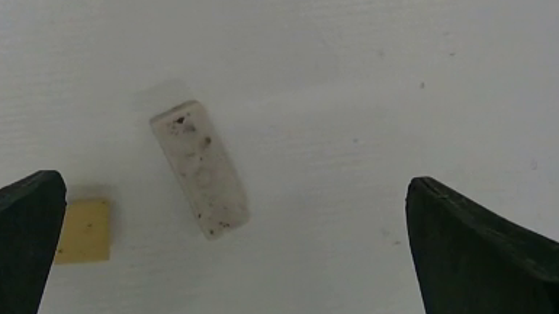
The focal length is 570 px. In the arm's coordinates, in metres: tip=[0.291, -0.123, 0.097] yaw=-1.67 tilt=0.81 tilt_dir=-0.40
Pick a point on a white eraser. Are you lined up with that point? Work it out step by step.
White eraser: pixel (189, 140)
Where the gripper would land, going straight down: (182, 143)
Gap right in the image ≈ 0.002 m
Gap up in the image ≈ 0.001 m
Image right, in the arm's axes = (cos(yaw), sin(yaw)) = (cos(-1.67), sin(-1.67)) = (-0.099, -0.995)
Image up, in the arm's axes = (-sin(yaw), cos(yaw)) = (0.995, -0.099)
Move = gap right * image right + gap up * image up = 0.002 * (-0.099, -0.995) + 0.001 * (0.995, -0.099) = (0.001, -0.002) m
Target = tip + move = (0.291, -0.123) + (0.001, -0.002) = (0.292, -0.125) m
Length of the move = sqrt(0.001^2 + (-0.002)^2) = 0.002 m
Lined up (within 0.02 m)? 0.002 < 0.02, so yes
